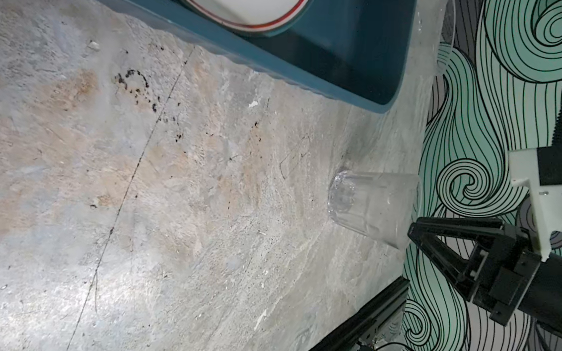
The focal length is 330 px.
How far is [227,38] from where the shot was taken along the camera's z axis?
15.9 cm

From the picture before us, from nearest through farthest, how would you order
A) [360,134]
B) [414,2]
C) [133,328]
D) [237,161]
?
[133,328] < [237,161] < [414,2] < [360,134]

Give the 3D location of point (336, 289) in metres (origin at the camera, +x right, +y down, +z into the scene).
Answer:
(0.078, 0.154, 0.485)

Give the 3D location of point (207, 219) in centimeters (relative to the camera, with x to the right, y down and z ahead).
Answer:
(-5.9, 3.3, 26.4)

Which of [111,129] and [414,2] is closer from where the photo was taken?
[111,129]

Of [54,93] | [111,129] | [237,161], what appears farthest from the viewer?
[237,161]

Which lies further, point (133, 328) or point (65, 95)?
point (133, 328)

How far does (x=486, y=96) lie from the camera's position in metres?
0.71

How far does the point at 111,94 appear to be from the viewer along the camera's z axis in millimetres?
190

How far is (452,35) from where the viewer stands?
75.1 centimetres

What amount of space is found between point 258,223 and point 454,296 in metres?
0.63

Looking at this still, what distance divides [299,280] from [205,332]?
14.2 cm

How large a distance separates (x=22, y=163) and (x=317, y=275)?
0.35 meters

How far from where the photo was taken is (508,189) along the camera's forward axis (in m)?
0.69

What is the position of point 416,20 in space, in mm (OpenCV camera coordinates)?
(221, -238, 568)

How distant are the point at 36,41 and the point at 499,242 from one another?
1.193 ft

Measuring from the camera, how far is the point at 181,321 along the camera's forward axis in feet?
0.85

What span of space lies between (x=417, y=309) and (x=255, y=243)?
0.63m

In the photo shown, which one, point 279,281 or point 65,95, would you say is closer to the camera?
point 65,95

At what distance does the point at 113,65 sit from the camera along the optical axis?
0.619ft

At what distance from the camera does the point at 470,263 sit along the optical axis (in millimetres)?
325

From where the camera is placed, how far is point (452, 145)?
2.460 feet

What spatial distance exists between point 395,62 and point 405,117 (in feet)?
0.89
